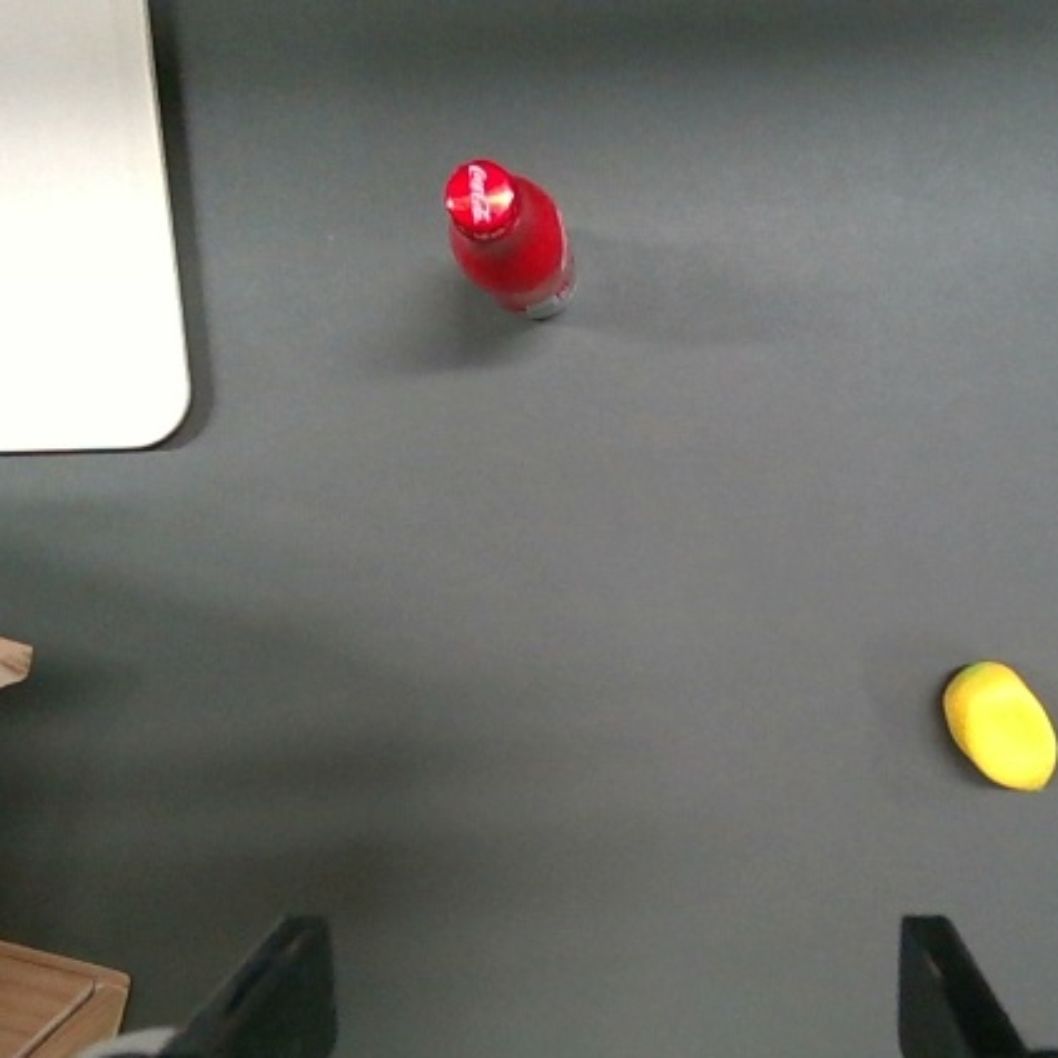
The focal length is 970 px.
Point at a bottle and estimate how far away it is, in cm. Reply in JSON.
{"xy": [507, 226], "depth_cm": 37.7}
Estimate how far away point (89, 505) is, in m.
0.561
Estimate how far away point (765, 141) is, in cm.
54.3
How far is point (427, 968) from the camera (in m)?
0.617
